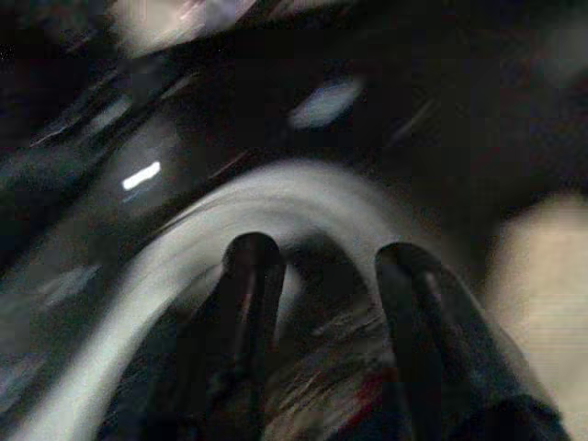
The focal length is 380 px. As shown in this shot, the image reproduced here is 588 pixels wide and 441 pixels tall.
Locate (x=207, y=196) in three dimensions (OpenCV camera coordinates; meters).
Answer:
(-0.098, -0.028, 0.414)

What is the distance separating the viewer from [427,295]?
72mm

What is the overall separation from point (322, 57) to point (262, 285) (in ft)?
0.843

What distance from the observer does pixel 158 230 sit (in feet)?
1.384

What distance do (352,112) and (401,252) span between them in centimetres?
22.4

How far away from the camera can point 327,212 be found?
33.3cm

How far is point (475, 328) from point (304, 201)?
0.971ft

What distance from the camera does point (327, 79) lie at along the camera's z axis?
298 millimetres

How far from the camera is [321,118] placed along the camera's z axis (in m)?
0.316

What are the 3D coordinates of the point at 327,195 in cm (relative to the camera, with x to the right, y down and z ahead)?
(2.8, -2.3, 33.3)

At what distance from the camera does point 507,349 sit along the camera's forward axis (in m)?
0.063

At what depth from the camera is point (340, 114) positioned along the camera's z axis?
0.303 m

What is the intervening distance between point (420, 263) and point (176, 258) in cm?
38.0

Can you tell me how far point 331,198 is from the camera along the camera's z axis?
330 mm

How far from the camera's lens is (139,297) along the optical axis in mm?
425

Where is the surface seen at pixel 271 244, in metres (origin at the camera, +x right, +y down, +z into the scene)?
(-0.006, 0.006, 0.096)
